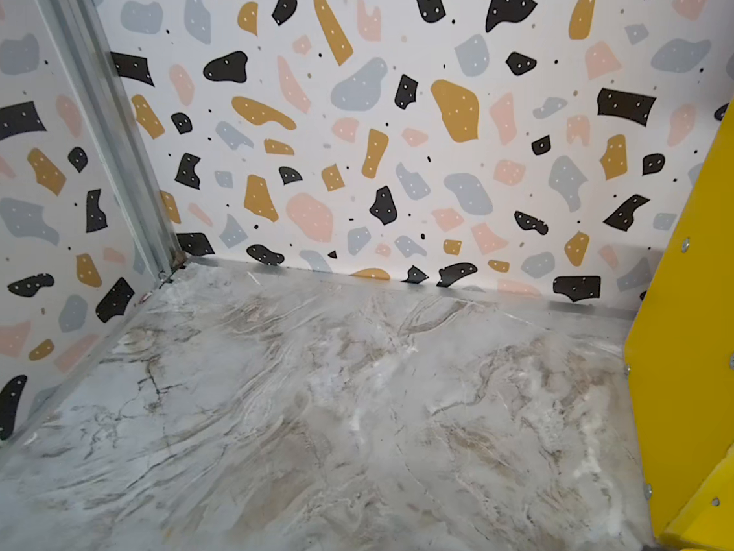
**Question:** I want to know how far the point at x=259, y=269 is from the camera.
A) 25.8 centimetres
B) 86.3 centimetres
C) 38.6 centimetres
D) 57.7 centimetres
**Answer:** D) 57.7 centimetres

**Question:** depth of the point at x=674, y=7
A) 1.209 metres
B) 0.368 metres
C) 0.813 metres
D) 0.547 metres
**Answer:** B) 0.368 metres

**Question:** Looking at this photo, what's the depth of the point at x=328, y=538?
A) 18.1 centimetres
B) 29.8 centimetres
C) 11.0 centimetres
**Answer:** B) 29.8 centimetres

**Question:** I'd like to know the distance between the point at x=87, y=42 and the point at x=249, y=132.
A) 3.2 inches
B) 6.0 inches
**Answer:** B) 6.0 inches

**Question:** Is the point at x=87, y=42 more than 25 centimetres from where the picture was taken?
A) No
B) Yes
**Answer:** B) Yes

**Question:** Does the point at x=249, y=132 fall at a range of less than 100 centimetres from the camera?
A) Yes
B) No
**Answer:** A) Yes

